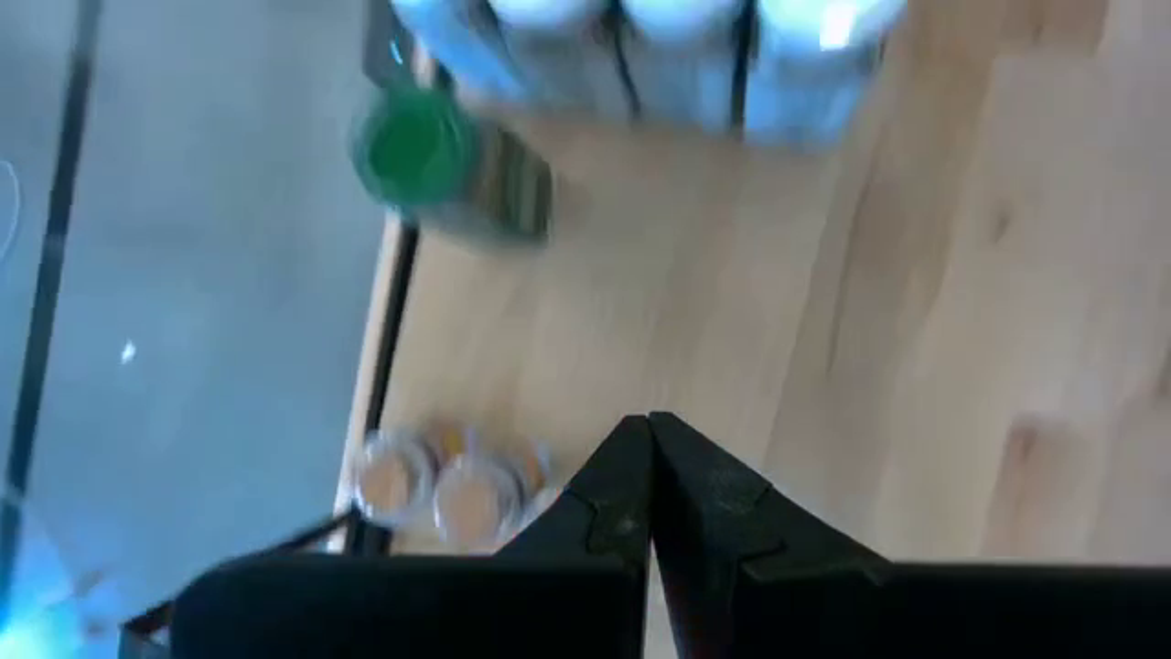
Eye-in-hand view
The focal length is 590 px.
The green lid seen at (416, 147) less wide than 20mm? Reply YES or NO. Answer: NO
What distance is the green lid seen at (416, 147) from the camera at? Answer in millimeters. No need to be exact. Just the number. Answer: 195
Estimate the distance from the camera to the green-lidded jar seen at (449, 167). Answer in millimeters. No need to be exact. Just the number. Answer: 195
